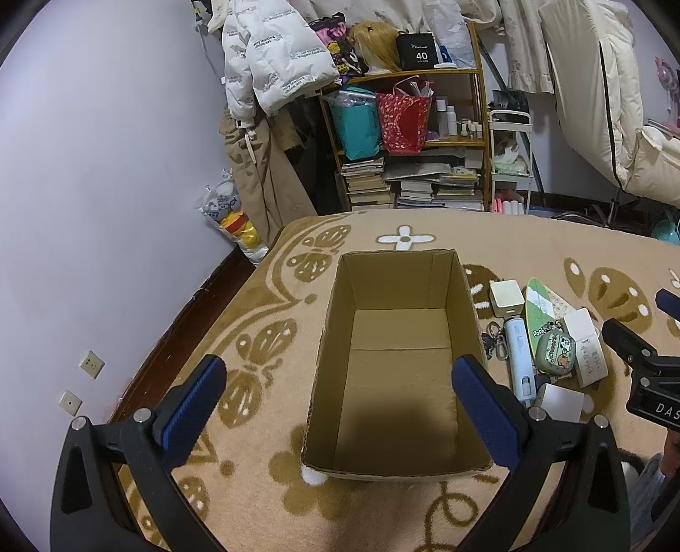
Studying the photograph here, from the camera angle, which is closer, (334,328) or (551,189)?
(334,328)

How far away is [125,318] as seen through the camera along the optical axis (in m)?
0.830

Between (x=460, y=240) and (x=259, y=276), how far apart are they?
1.376 ft

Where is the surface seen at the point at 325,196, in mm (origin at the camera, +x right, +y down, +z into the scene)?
(-71, -404, 1316)

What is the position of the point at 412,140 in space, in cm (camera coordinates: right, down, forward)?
(28.4, -53.1, 93.4)

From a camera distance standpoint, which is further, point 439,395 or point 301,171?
point 301,171

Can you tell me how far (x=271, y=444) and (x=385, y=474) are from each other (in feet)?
0.473

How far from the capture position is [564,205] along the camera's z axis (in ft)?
3.650

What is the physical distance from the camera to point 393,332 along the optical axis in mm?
361

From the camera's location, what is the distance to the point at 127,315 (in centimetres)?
84.1

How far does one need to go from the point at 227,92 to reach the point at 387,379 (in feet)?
3.584

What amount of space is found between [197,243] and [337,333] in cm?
112.0

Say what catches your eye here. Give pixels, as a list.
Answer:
- wall (104,213)

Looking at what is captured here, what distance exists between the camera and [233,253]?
4.510 ft

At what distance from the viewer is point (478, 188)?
1.088 meters

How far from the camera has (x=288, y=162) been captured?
3.594ft

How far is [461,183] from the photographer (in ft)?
3.552

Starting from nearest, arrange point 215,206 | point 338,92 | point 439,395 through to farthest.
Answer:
1. point 439,395
2. point 338,92
3. point 215,206
